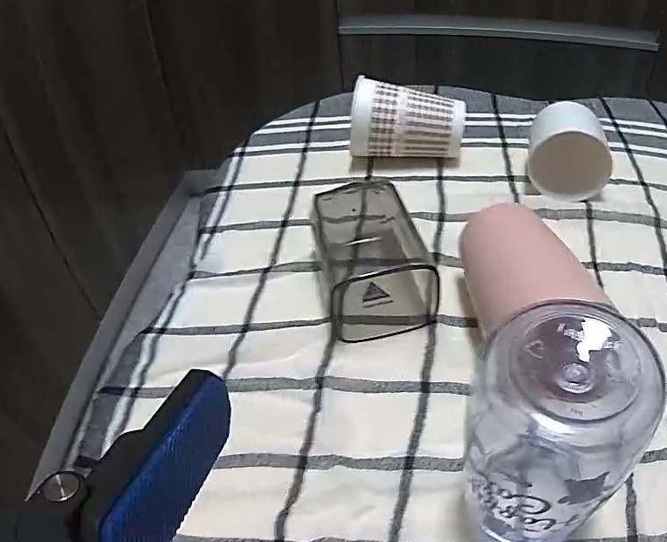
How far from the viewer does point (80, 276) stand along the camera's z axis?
33.41 inches

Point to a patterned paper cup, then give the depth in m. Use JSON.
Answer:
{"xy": [404, 130], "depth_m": 0.430}

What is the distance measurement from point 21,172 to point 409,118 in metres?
0.581

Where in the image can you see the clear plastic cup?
(561,429)

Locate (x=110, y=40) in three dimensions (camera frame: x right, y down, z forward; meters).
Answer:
(-0.420, -0.391, 0.842)

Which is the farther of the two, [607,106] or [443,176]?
[607,106]

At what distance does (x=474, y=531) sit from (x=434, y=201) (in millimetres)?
264

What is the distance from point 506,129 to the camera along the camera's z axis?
489 millimetres

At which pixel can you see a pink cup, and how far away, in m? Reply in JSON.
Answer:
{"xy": [526, 264], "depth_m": 0.276}

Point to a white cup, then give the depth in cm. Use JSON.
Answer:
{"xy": [570, 163], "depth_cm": 38.0}

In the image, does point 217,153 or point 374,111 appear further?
point 217,153

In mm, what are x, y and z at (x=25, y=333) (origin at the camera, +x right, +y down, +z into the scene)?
(-468, 101, 708)

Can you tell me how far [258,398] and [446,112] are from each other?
275 millimetres

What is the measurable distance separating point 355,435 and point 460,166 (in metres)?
0.265

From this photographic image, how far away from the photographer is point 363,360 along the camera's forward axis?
0.324 meters

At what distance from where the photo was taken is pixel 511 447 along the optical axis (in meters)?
0.158

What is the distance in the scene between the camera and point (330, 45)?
3.059 feet

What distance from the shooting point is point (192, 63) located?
3.305 ft

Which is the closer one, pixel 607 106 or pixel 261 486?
pixel 261 486

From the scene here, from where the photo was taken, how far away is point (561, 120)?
0.378 m

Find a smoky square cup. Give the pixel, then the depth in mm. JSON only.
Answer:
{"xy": [372, 272], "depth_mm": 295}

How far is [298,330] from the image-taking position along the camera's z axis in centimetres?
34.5
